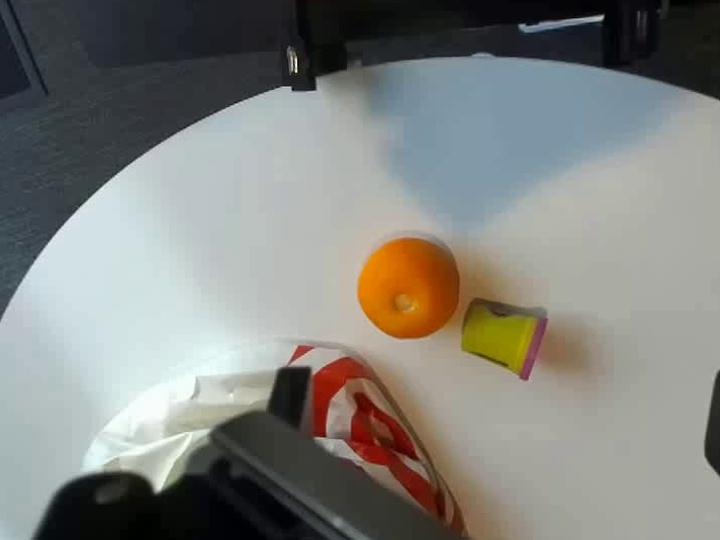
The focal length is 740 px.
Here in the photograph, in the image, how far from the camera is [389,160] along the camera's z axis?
1.851ft

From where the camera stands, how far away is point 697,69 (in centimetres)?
122.5

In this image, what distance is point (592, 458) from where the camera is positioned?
0.596m

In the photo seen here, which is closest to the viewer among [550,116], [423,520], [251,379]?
[423,520]

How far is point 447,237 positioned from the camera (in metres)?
0.571

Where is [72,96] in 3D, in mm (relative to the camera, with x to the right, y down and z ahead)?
(-605, -364, 1586)

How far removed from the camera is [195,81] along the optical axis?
1511mm

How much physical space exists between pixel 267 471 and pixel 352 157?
1.568 ft

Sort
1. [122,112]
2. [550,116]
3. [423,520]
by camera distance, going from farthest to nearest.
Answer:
[122,112] > [550,116] > [423,520]

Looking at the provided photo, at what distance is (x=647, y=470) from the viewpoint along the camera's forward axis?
1.930ft

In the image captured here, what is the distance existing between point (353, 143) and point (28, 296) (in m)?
0.333

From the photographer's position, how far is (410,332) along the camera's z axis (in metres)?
0.548

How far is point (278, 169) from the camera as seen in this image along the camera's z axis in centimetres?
58.6

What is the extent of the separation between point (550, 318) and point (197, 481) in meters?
0.490

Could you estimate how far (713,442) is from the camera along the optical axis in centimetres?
15.9

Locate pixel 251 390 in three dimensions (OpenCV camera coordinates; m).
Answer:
(-0.088, 0.098, 0.599)

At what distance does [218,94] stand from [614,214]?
112.1 cm

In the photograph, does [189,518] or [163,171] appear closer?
[189,518]

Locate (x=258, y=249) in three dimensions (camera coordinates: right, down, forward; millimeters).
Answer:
(-83, -17, 609)

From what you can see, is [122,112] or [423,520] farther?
[122,112]

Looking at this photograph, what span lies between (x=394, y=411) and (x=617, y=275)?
20.2 cm

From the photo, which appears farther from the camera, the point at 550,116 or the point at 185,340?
the point at 185,340

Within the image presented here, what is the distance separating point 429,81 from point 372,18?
0.195 feet
